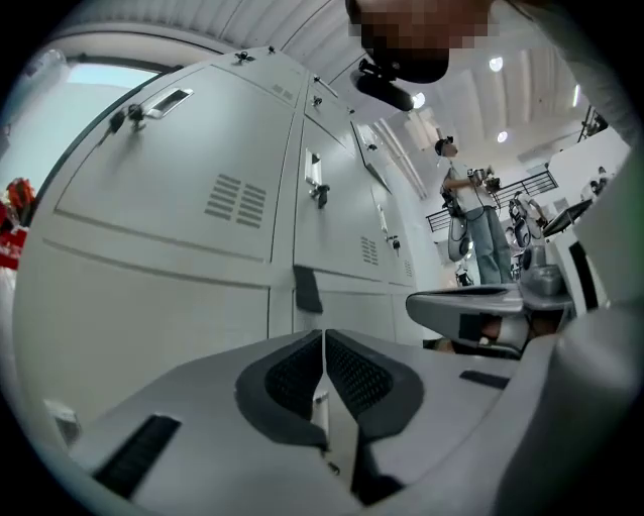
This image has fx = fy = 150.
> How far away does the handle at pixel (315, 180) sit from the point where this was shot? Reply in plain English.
From where the picture was taken, the handle at pixel (315, 180) is about 0.268 m away.
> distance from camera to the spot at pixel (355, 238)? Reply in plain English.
Along the camera's viewing axis, the spot at pixel (355, 238) is 0.316 m out.
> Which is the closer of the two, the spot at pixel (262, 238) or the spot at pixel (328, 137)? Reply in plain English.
Between the spot at pixel (328, 137) and the spot at pixel (262, 238), the nearer to the camera turns out to be the spot at pixel (262, 238).
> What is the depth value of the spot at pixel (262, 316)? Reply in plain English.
The spot at pixel (262, 316) sits 0.147 m from the camera.
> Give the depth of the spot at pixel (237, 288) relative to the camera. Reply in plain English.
The depth of the spot at pixel (237, 288) is 0.138 m.
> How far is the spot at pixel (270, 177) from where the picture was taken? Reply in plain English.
The spot at pixel (270, 177) sits 0.198 m from the camera.
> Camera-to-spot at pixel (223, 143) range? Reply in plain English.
The z-distance from the camera to the spot at pixel (223, 143) is 0.155 m.
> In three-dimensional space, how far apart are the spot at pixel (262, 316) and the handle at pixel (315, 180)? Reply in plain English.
The distance from the spot at pixel (262, 316) to the handle at pixel (315, 180) is 0.245 m.
